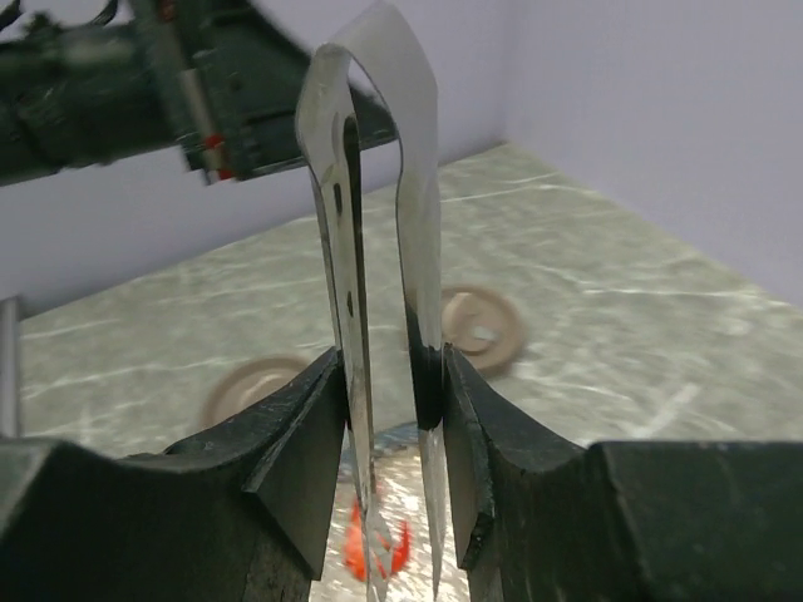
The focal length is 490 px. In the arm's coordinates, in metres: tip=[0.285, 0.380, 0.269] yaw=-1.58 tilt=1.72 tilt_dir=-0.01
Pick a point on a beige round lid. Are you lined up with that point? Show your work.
Beige round lid: at (257, 379)
Spot straight below the gripper: (393, 359)
Error right in the image ≈ -0.152 m
Error up in the image ≈ 0.186 m, after correcting for the viewing angle (in raw pixels, the point is below the landing spot)
Image right, in the arm's axes = (cos(yaw), sin(yaw)) = (cos(-1.58), sin(-1.58)) = (-0.009, -1.000)
Image up, in the arm's axes = (-sin(yaw), cos(yaw)) = (1.000, -0.009)
Move = error right × image right + error up × image up = -0.152 × (-0.009, -1.000) + 0.186 × (1.000, -0.009) = (0.187, 0.150) m
Target = tip + move = (0.285, 0.380) + (0.187, 0.150) = (0.472, 0.530) m
Distance to move = √(0.187² + 0.150²) = 0.240 m
Lined up (within 0.02 m)? 0.240 ≥ 0.02, so no
